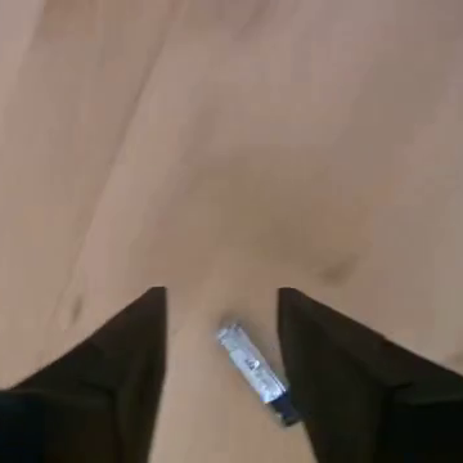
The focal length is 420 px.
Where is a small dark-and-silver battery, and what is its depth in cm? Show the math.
Location: (266, 383)
Edge pixels: (223, 325), (295, 422)
Span in the image = sqrt((295 - 223)^2 + (422 - 325)^2) = 121 px
Physical span: about 4.6 cm
Distance from the camera = focal length * physical span / span in the image = 420 * 4.6 / 121 = 16.0 cm
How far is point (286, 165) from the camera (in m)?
0.148
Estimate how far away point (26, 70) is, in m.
0.158
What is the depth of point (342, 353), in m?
0.071
